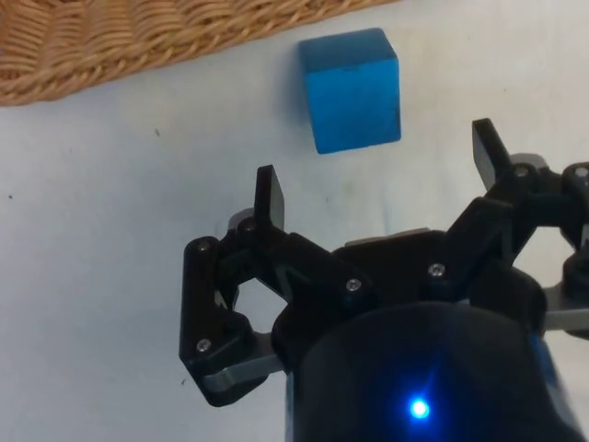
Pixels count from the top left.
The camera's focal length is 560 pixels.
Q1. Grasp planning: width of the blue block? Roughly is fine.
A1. Probably around 48 mm.

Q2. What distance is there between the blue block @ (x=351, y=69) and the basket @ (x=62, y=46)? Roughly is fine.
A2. About 143 mm apart.

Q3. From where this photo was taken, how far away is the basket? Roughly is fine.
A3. Maybe 274 mm.

